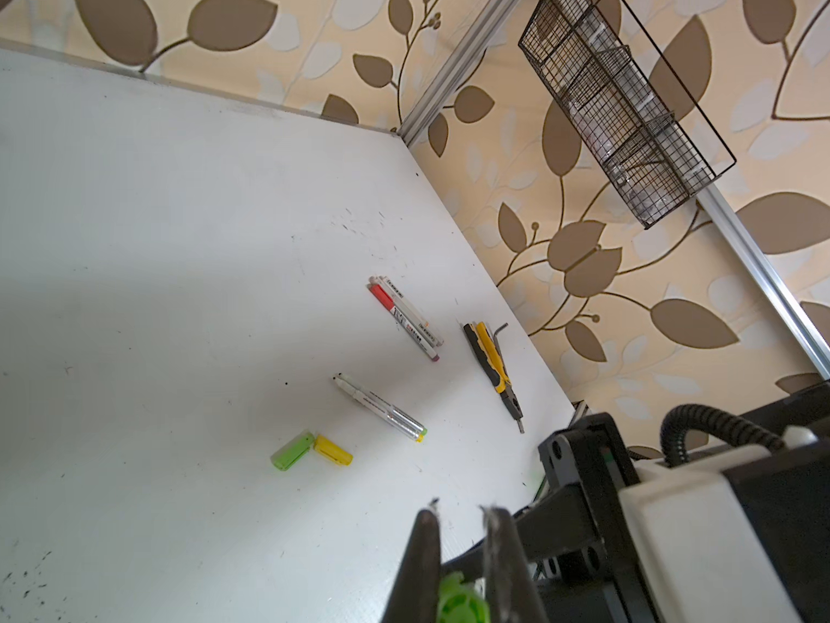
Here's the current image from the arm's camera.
1. Which direction should the gripper move sideways to give the yellow cap located at [332, 449] a wide berth?
Right
2. Does shifting the loose green cap located at [292, 449] leftward increase its distance from the gripper? (Y/N)
Y
3. Determine whether a 40 cm forward translation of the gripper moves the fingertips beyond the point level with the yellow cap located at [332, 449]. (Y/N)
Y
